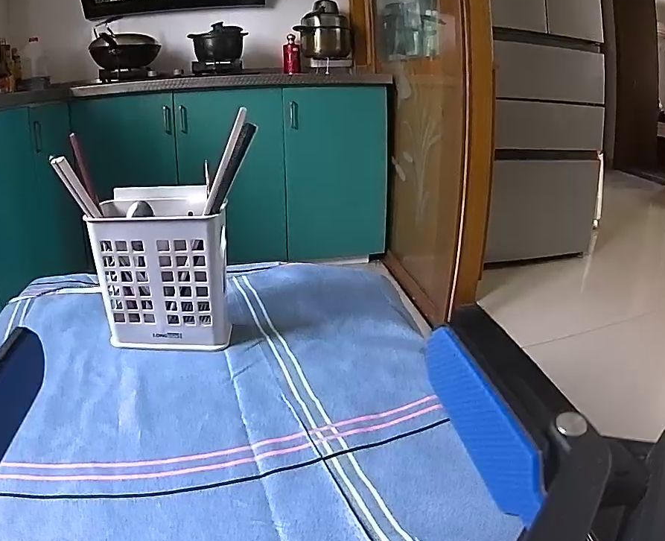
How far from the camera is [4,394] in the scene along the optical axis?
0.078 m

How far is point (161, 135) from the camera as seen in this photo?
5.280ft

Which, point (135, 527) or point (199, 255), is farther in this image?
point (199, 255)

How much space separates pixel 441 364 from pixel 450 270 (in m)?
1.333

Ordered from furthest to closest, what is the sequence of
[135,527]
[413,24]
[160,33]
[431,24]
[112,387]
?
[160,33]
[413,24]
[431,24]
[112,387]
[135,527]

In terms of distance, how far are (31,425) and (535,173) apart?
1.944 meters

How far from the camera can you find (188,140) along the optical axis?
5.381 ft

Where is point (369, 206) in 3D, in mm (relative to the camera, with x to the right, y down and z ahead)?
(158, -261, 1905)

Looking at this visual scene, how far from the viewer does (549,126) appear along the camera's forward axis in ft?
5.768

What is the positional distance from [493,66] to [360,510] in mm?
1351

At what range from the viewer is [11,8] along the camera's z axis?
1611 mm

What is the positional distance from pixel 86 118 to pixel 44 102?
26.2 centimetres

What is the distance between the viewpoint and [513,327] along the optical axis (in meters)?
1.524

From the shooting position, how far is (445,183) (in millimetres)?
1395

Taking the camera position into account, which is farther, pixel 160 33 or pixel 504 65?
pixel 160 33

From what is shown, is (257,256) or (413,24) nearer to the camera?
(413,24)

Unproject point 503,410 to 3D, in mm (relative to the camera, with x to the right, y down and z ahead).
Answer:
(35, 28, 84)

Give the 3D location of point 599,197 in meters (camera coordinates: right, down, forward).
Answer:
(1.459, -0.321, 2.151)

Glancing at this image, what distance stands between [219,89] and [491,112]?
993 mm

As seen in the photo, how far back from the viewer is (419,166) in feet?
5.219

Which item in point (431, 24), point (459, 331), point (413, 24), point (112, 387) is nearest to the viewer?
point (459, 331)

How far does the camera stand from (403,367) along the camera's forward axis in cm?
47.8

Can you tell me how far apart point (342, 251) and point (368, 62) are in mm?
874
